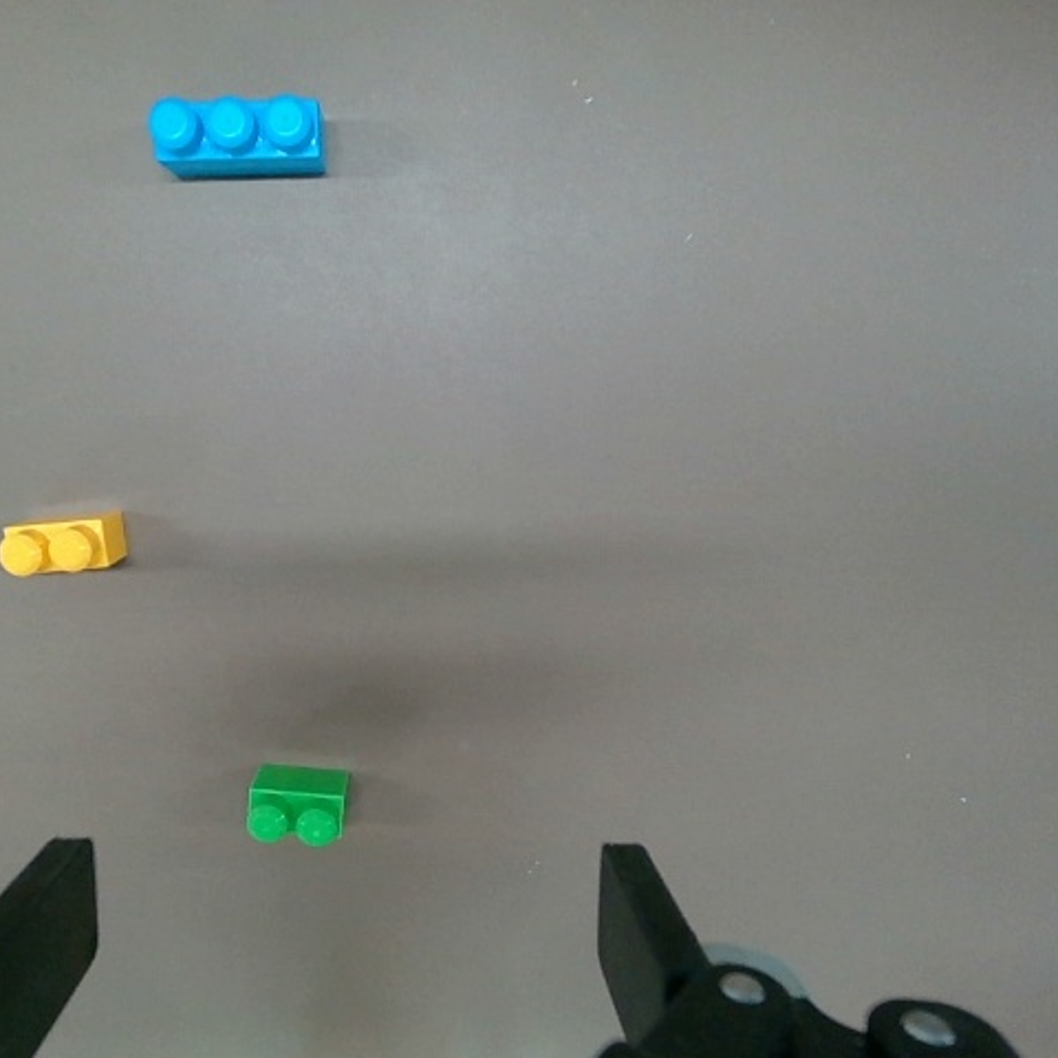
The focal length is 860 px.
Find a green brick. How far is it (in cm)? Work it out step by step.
Location: (300, 803)
Endpoints: (247, 801), (346, 810)
Size in pixels = sqrt((346 - 247)^2 + (810 - 801)^2) = 99 px
True size: about 6.5 cm
Depth = focal length * true size / size in pixels = 860 * 6.5 / 99 = 56.5 cm
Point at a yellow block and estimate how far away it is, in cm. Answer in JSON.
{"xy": [60, 543], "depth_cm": 51.7}
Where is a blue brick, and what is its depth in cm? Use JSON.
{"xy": [236, 135], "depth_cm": 47.5}
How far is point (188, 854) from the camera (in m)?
0.61
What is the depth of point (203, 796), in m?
0.60
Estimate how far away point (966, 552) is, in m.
0.56
